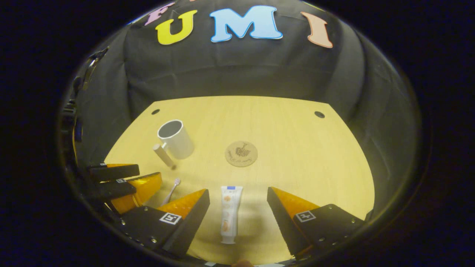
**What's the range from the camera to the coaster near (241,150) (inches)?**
13.0 inches.

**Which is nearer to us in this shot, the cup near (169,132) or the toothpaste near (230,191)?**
The toothpaste is closest.

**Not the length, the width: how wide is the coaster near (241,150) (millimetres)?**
88 millimetres wide.

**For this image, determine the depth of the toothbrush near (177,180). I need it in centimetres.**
The depth is 25.6 centimetres.

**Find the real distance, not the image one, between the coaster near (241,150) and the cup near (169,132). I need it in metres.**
Looks like 0.220 metres.

